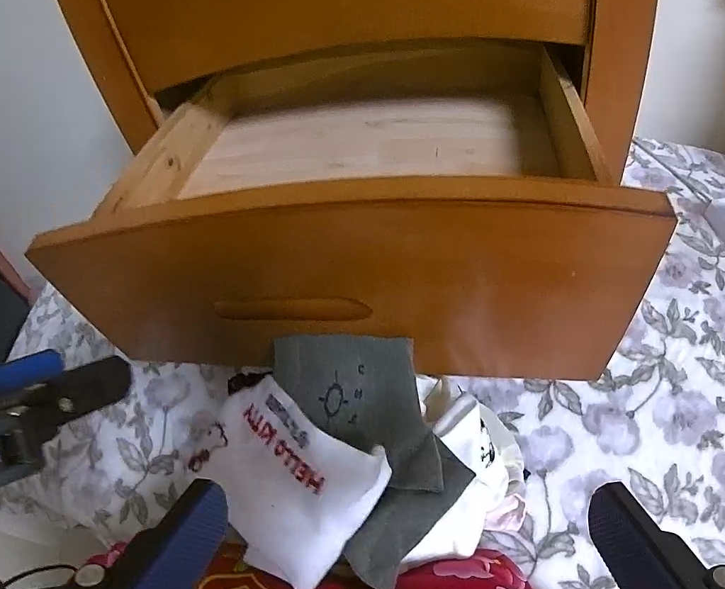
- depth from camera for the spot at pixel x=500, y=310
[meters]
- 0.216 m from the camera.
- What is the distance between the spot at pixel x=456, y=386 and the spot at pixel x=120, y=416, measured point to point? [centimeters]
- About 39.8 cm apart.
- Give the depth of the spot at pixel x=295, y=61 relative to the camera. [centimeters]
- 42.5 cm or so.
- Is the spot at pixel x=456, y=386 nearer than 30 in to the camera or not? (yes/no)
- yes
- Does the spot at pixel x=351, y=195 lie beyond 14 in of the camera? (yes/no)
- no
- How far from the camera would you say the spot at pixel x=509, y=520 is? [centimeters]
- About 30.7 cm.
